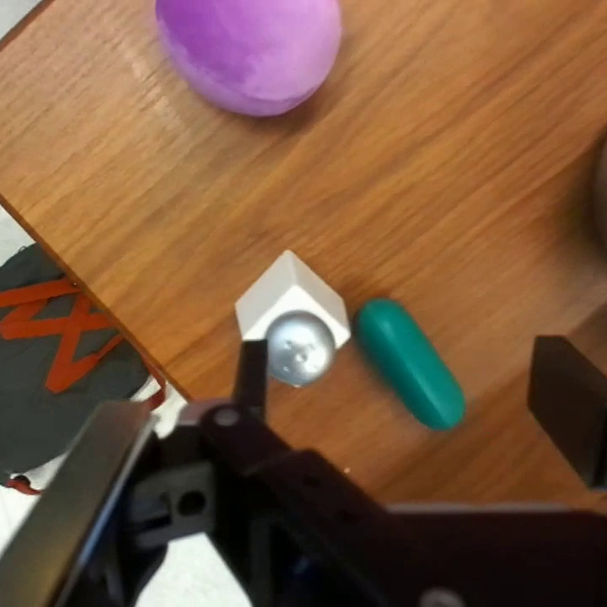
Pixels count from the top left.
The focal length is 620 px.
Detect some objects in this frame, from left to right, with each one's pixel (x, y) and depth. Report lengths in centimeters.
- purple ball: [249, 57], 20.2 cm
- green capsule: [390, 339], 26.1 cm

